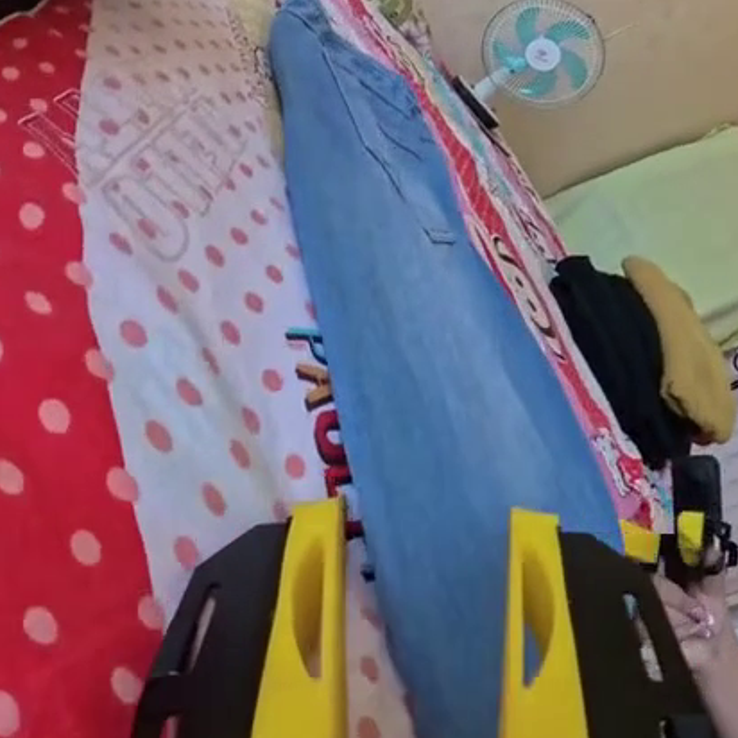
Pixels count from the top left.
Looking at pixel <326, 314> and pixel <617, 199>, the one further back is pixel <617, 199>.
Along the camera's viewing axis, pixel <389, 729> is 13.3 cm out.
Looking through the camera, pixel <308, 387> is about 21.1 cm away.
